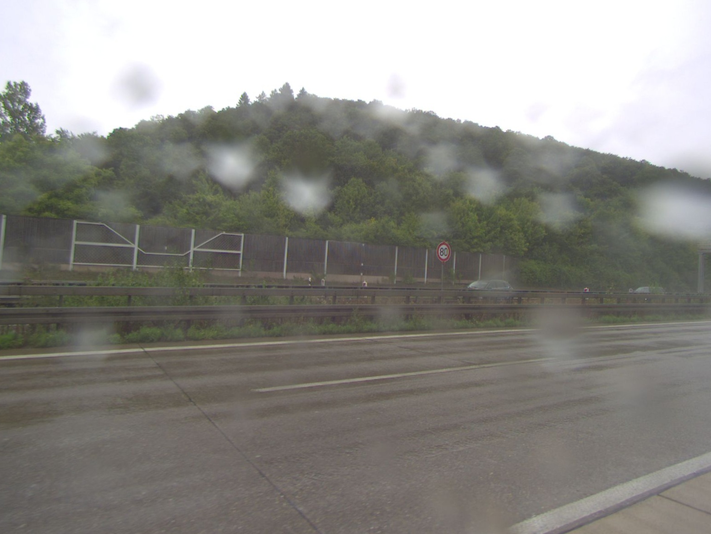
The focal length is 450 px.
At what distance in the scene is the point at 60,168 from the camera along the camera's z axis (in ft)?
104

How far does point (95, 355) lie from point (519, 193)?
7142cm

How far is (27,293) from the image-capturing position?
9237mm

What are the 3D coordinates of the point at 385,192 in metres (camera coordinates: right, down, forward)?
(3.63, -8.70, 55.40)

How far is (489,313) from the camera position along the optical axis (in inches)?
626

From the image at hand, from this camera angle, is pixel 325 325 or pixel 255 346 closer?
pixel 255 346

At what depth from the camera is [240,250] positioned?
36.4 metres

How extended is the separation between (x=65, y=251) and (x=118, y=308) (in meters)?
25.3

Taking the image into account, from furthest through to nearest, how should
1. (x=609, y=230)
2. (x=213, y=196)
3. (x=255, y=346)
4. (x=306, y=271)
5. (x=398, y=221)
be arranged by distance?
1. (x=609, y=230)
2. (x=398, y=221)
3. (x=306, y=271)
4. (x=213, y=196)
5. (x=255, y=346)

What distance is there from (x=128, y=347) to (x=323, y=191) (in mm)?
45589

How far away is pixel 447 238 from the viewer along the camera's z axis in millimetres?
18137

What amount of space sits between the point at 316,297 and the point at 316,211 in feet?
118

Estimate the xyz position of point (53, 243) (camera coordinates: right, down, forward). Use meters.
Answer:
(-20.35, -1.51, 29.28)

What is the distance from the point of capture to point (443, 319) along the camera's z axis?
1381 cm

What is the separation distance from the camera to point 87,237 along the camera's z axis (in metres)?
30.4

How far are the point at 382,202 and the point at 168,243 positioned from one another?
27.8 m

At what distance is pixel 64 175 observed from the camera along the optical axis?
31.8 meters

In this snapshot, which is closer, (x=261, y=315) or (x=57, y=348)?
(x=57, y=348)

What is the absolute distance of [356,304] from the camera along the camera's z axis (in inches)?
500

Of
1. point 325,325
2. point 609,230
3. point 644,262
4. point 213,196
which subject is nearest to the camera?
point 325,325

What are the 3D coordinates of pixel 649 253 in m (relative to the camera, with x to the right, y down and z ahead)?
(47.64, -2.13, 76.37)

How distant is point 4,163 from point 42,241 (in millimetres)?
6258

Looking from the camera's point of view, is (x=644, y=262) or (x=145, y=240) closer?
(x=145, y=240)
